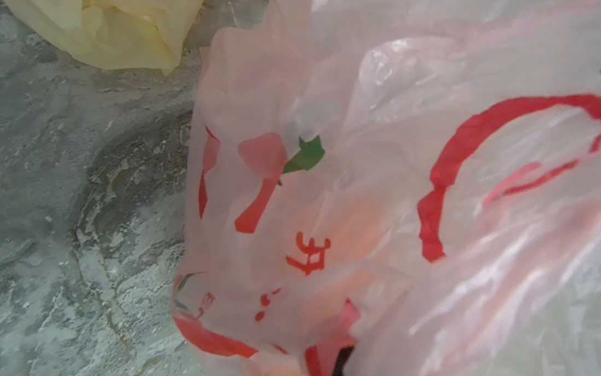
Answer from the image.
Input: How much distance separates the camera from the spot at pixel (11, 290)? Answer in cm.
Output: Close to 24.3 centimetres.
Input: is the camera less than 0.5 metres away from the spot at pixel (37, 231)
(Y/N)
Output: Y
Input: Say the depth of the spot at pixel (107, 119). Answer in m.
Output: It's about 0.265 metres away.
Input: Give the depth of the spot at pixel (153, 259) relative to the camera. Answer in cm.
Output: Close to 25.7 centimetres.
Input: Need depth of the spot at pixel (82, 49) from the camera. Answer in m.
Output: The camera is 0.226 metres from the spot at pixel (82, 49).
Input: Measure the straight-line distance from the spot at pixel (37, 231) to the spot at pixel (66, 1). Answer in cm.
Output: I get 12.5 centimetres.
